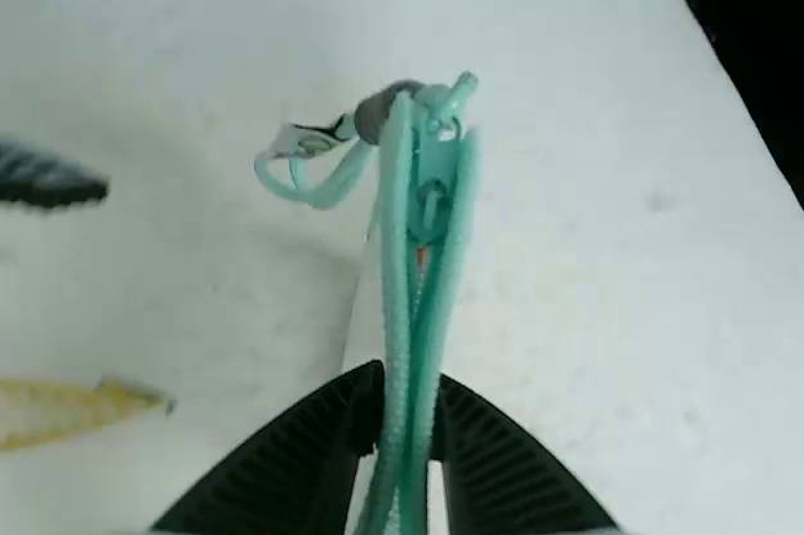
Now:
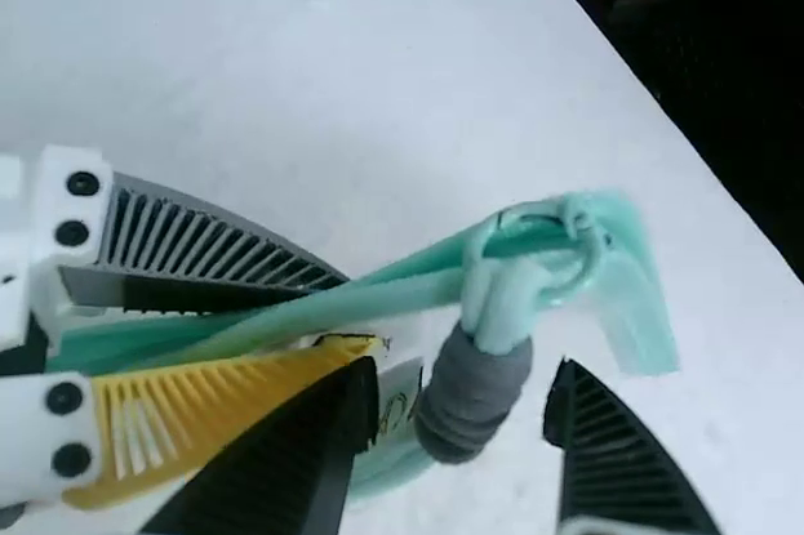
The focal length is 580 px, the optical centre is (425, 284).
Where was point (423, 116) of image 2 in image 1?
[416, 31]
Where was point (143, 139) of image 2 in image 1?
[102, 50]
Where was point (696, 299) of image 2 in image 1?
[687, 256]
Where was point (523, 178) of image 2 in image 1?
[520, 111]
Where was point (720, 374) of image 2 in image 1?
[696, 335]
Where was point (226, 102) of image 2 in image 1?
[193, 7]
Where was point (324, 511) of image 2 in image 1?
on the gripper
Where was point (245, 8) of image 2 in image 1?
out of view
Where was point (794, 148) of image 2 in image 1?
out of view
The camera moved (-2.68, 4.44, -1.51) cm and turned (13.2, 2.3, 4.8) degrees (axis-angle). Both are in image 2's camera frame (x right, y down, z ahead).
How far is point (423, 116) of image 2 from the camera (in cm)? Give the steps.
In image 1: (416, 31)
Lens distortion: small
Corrected for the turn = (416, 31) rotated by (-13.2, -2.3, -4.8) degrees = (380, 180)
Shift in y = 180 - 116 = 64 px
Pixels from centre = 180 - 284 = -104 px
Depth = (focal length * move down - pixels from centre * move ahead) / shift = (580 * 4.44 - (-104) * (-1.51)) / 64 = (2575.2 - 157.04) / 64 = 2418.16 / 64 = 37.8 cm
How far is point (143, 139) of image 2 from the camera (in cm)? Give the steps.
In image 1: (102, 50)
Lens distortion: small
Corrected for the turn = (102, 50) rotated by (-13.2, -2.3, -4.8) degrees = (78, 218)
Shift in y = 218 - 139 = 79 px
Pixels from centre = 218 - 284 = -66 px
Depth = (focal length * move down - pixels from centre * move ahead) / shift = (580 * 4.44 - (-66) * (-1.51)) / 79 = (2575.2 - 99.66) / 79 = 2475.54 / 79 = 31.3 cm
